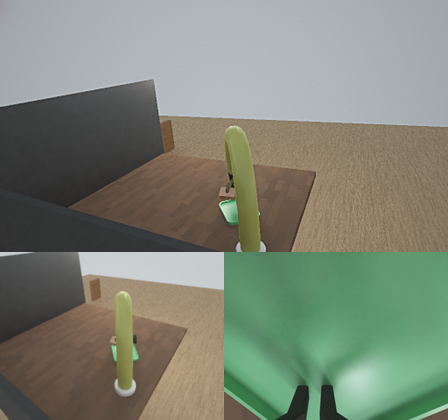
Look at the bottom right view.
The distance between the lens and the tray seen at (337, 332) is four inches.
The depth at the surface at (338, 387) is four inches.
Of the surface at (367, 384) and the surface at (347, 267), the camera is farther from the surface at (367, 384).
